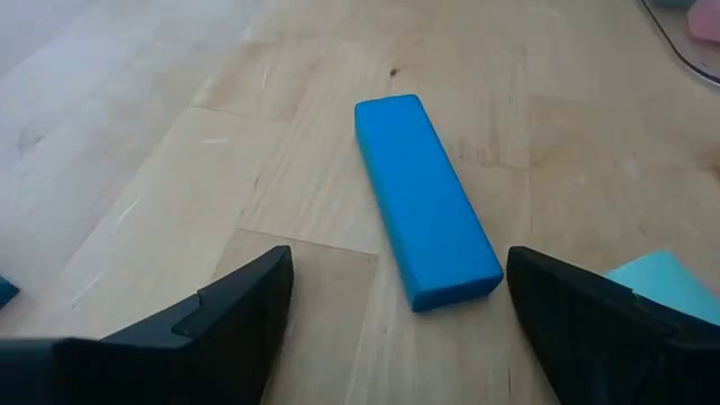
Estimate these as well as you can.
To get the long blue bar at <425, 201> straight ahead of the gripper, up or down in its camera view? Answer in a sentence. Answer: In the gripper's camera frame, the direction toward the long blue bar at <425, 201> is up.
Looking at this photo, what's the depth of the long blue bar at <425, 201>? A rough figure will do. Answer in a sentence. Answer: In camera coordinates, the long blue bar at <425, 201> has a depth of 11 centimeters.
